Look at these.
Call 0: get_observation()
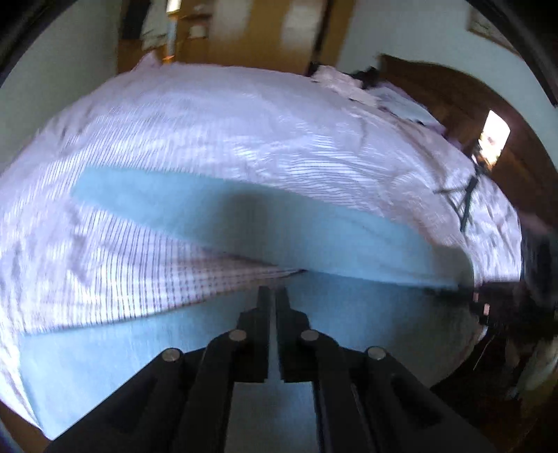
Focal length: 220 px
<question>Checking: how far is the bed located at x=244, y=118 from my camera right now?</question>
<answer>40.3 cm.</answer>
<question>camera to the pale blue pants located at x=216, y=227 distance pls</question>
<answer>20.9 cm.</answer>
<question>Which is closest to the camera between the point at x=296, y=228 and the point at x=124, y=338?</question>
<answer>The point at x=124, y=338.</answer>
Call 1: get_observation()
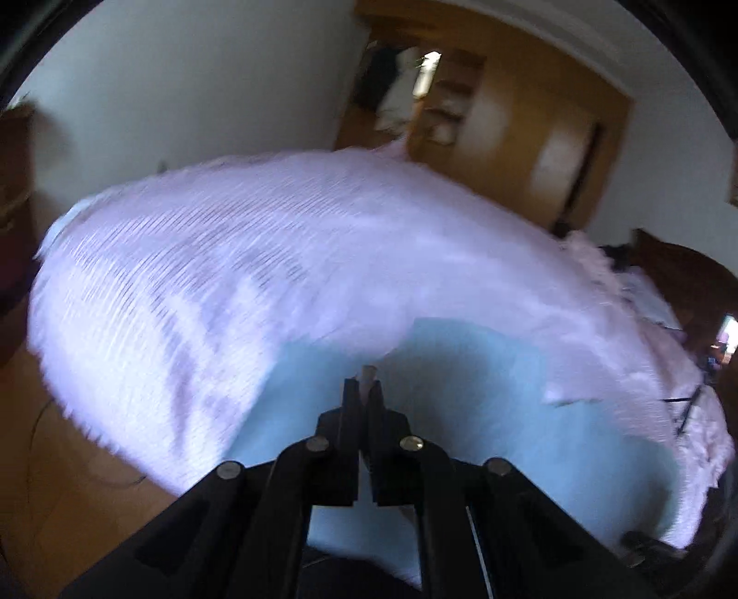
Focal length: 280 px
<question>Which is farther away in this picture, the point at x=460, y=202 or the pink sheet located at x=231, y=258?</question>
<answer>The point at x=460, y=202.</answer>
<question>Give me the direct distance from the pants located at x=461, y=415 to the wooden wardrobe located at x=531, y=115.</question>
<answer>301.3 cm.</answer>
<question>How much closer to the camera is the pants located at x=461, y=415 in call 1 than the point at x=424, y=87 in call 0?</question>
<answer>69.5 cm.</answer>
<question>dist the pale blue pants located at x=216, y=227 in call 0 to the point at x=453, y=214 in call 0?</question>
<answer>51.6 cm.</answer>
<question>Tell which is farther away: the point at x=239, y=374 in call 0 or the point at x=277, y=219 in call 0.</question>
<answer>The point at x=277, y=219 in call 0.</answer>
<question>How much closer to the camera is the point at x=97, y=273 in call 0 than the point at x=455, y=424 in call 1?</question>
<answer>5.3 cm.</answer>
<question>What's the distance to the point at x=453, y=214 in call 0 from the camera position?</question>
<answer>37.0 cm.</answer>
